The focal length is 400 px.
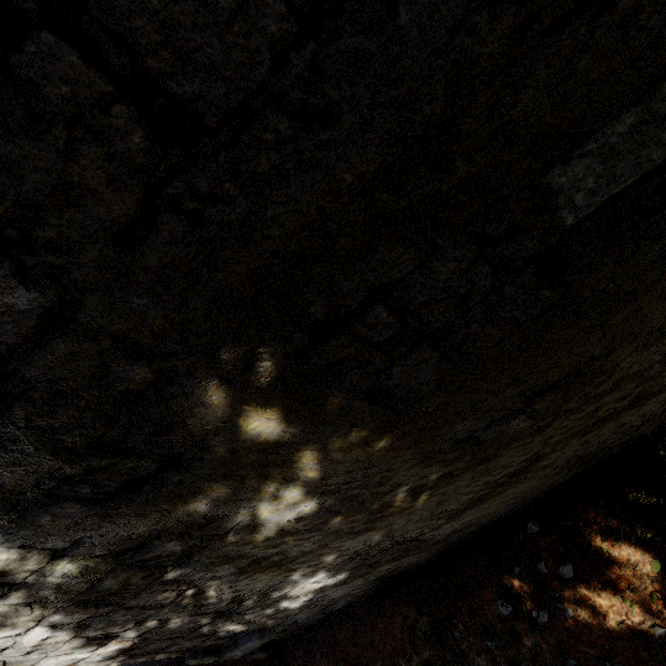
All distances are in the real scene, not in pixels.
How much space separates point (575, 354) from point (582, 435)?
57.6 inches

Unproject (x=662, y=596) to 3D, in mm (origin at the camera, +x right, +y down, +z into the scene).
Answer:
(2986, 2369, 3658)

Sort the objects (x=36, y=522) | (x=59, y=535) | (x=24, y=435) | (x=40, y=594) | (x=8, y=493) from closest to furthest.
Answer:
(x=24, y=435) < (x=8, y=493) < (x=36, y=522) < (x=59, y=535) < (x=40, y=594)

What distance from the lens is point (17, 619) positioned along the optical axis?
2717 mm

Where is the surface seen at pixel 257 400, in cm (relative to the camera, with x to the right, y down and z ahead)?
(-33, 30, 179)

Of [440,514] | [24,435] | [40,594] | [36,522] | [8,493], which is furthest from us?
[440,514]

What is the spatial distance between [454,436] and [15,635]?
130 inches

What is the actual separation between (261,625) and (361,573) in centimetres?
138

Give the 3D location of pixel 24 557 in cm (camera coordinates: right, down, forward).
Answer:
(-163, 118, 219)

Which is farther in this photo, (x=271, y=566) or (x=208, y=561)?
(x=271, y=566)

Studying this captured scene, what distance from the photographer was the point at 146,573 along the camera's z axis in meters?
2.80

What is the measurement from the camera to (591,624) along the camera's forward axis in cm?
391

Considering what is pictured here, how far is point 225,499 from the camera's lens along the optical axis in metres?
2.35

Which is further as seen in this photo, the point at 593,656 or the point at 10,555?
the point at 593,656

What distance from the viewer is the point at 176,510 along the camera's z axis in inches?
89.7

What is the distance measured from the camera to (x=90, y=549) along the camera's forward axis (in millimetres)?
2332

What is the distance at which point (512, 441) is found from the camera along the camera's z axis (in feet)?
9.88

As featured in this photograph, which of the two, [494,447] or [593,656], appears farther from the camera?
[593,656]

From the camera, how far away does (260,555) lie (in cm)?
314

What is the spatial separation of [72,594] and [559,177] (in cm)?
360

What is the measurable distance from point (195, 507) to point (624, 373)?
292cm

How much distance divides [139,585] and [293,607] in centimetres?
236

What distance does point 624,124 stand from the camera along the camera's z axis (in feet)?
4.15
